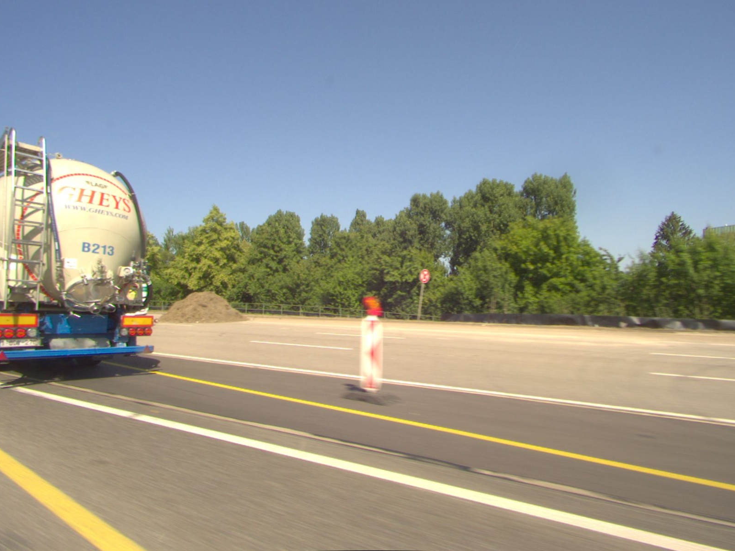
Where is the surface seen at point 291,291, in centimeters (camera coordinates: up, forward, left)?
(-146, 4139, 692)

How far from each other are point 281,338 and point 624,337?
13217 mm

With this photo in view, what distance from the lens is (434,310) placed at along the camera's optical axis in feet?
114

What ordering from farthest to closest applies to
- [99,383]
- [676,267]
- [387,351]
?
1. [676,267]
2. [387,351]
3. [99,383]

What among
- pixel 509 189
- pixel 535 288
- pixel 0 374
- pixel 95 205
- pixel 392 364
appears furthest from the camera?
pixel 509 189

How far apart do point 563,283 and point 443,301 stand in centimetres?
882

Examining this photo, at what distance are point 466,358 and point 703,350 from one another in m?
7.92

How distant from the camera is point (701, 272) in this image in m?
23.5

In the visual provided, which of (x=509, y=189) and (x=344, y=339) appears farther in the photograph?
(x=509, y=189)

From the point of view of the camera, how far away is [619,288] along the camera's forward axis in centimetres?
2583

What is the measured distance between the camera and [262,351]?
1342 cm

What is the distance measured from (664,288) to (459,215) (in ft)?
140

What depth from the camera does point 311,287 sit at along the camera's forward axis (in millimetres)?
42087

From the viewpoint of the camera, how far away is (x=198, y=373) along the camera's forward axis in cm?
918

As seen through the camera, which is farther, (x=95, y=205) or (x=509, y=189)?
(x=509, y=189)

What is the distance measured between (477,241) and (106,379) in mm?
53586

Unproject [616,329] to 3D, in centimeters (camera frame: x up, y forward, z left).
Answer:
(-240, 2054, -1140)

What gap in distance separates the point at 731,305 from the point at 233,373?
84.5ft

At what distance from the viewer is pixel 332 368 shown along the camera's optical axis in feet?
34.5

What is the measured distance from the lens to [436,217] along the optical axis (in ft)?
242

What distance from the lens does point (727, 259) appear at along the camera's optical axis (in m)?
22.2

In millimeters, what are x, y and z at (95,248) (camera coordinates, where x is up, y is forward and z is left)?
(394, 6930, 4155)

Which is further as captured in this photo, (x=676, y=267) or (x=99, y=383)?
(x=676, y=267)
